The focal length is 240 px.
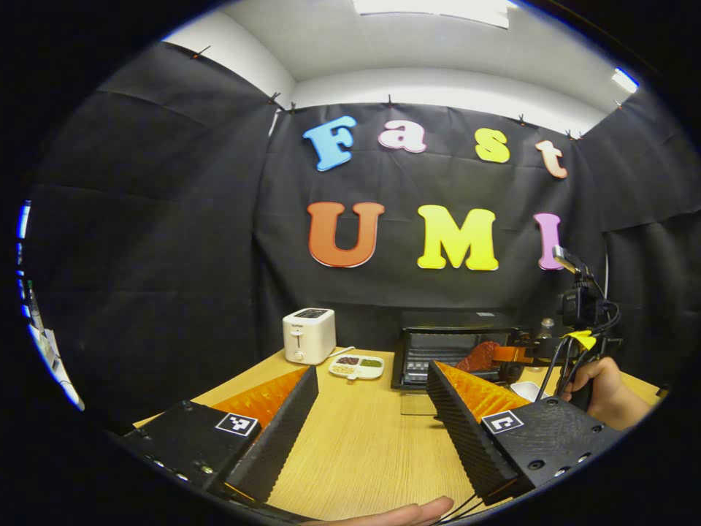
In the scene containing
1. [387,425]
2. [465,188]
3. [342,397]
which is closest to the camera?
[387,425]

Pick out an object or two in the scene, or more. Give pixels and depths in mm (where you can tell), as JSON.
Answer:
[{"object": "white toaster", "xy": [308, 334], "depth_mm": 616}, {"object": "oven", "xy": [449, 343]}, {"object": "glass door", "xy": [420, 401]}, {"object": "divided dish", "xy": [356, 365], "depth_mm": 608}]

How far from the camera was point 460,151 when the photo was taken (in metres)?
0.881

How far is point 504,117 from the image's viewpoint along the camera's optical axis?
811 millimetres

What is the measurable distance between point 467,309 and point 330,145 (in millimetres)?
1004

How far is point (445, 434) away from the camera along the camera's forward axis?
28.7 centimetres

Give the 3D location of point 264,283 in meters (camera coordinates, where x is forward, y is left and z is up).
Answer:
(0.929, 0.361, -0.093)

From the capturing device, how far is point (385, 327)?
2.768 feet

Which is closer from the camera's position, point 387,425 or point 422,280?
point 387,425

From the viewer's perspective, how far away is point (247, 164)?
0.804 metres

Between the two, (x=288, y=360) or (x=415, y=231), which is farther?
(x=415, y=231)

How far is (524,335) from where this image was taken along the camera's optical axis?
1.291ft

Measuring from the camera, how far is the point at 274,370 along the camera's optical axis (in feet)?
1.844

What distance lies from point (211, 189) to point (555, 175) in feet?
4.742

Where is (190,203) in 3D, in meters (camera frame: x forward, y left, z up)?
(0.617, 0.533, 0.222)

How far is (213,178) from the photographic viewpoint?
67.9 centimetres

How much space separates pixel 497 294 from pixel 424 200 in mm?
528

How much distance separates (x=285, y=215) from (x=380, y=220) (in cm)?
38.6
